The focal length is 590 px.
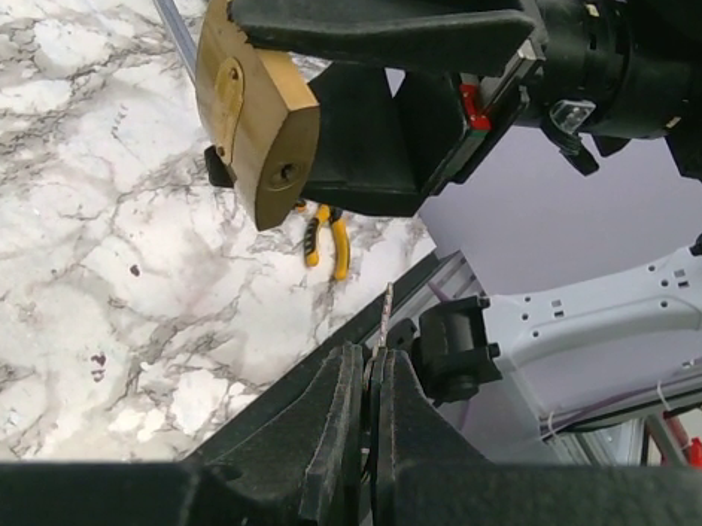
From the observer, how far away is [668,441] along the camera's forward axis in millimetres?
1245

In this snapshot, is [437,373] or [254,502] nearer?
[254,502]

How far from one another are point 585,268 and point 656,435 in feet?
2.33

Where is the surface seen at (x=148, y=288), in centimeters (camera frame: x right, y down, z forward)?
(-15.7, 2.0, 46.8)

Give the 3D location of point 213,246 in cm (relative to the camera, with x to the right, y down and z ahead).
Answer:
(-12.1, -1.4, 53.4)

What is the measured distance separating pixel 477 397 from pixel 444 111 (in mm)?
603

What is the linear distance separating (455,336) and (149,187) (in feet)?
0.97

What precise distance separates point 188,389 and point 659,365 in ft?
2.06

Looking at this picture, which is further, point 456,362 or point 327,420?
point 456,362

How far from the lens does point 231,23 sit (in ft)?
0.50

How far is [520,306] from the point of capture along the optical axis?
51.7 centimetres

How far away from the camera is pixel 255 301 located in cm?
54.3

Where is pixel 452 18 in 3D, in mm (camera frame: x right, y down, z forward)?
(27, -65, 156)

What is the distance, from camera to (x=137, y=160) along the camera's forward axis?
20.18 inches

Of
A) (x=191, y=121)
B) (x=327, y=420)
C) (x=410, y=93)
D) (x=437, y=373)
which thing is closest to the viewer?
(x=327, y=420)

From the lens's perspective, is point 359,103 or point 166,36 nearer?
point 359,103

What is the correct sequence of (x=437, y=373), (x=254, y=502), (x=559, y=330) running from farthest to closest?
(x=437, y=373) → (x=559, y=330) → (x=254, y=502)

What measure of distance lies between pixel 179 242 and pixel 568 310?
34.0 centimetres

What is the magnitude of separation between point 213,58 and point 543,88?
0.12 metres

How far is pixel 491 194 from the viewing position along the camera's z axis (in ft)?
2.66

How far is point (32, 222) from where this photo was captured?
423 mm

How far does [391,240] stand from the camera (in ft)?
2.48

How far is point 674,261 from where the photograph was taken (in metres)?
0.47
